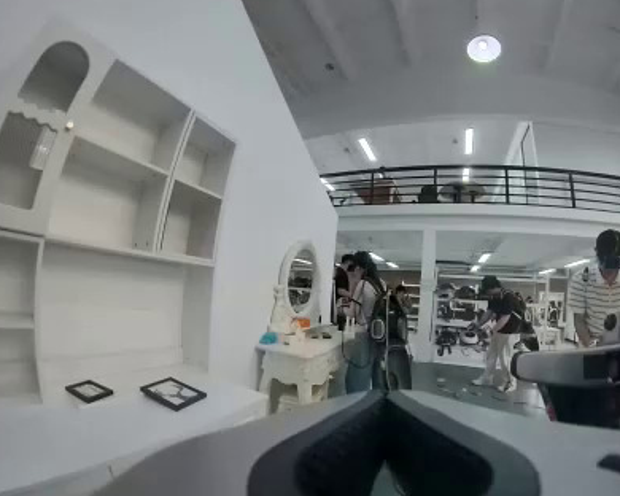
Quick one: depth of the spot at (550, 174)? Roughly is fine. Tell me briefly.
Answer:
It's 9 ft away.
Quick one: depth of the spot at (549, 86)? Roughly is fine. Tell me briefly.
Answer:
It's 8 ft away.
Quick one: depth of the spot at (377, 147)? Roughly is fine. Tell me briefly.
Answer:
It's 17 ft away.
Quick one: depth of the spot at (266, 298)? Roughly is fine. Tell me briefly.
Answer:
It's 6 ft away.
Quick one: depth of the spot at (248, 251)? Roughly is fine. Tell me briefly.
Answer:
It's 5 ft away.
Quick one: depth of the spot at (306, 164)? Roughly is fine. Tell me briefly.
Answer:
It's 7 ft away.
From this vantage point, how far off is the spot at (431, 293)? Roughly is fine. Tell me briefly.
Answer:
Looks like 12 ft.
